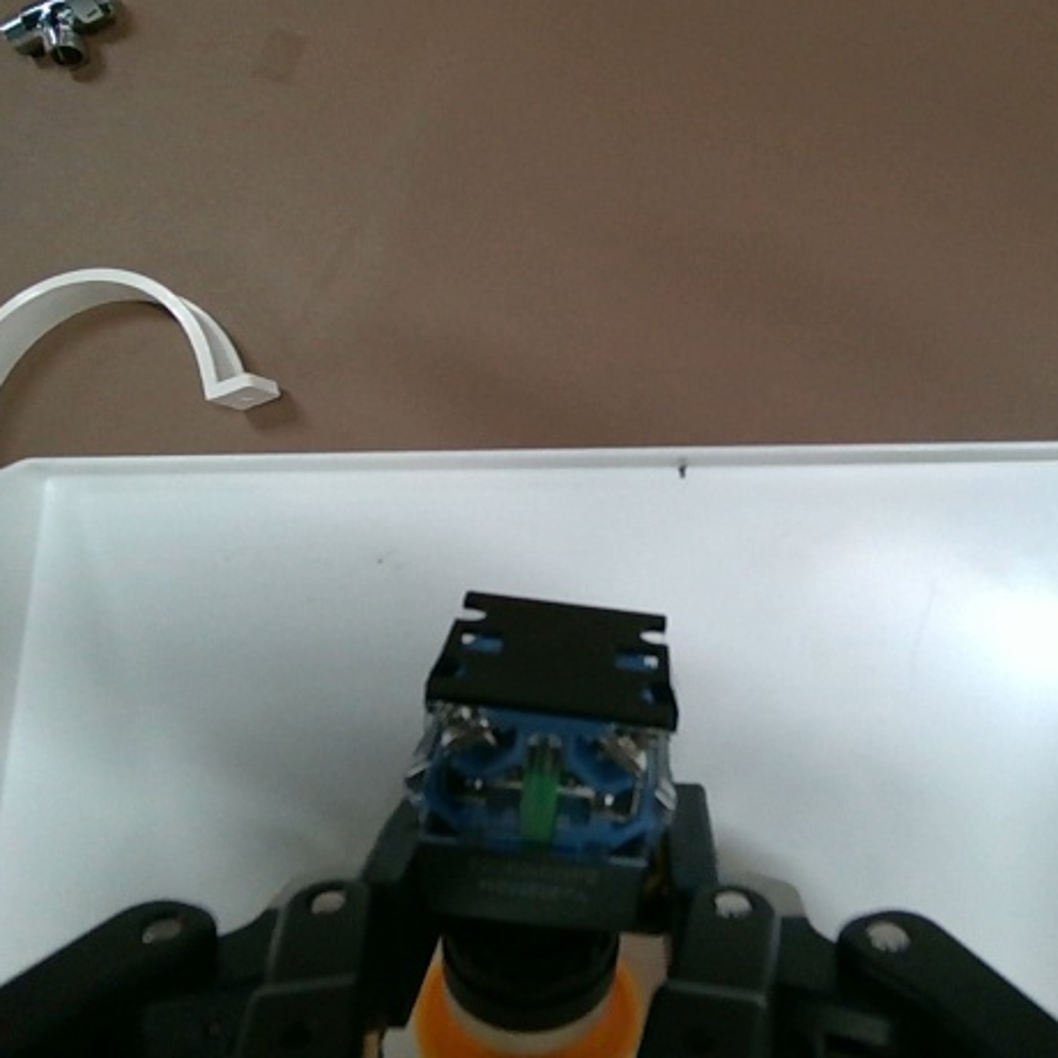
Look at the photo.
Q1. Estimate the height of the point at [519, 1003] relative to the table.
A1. about 26.3 cm

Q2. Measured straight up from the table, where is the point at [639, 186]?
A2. about 0.0 cm

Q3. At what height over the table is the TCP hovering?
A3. about 22.9 cm

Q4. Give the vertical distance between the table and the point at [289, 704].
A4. about 20.9 cm

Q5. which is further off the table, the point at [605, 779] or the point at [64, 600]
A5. the point at [605, 779]

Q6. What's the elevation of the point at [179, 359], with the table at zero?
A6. about 0.0 cm

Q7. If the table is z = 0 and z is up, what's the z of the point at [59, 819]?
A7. about 21.2 cm

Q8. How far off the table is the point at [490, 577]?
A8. about 21.4 cm

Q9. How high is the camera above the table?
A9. about 39.6 cm

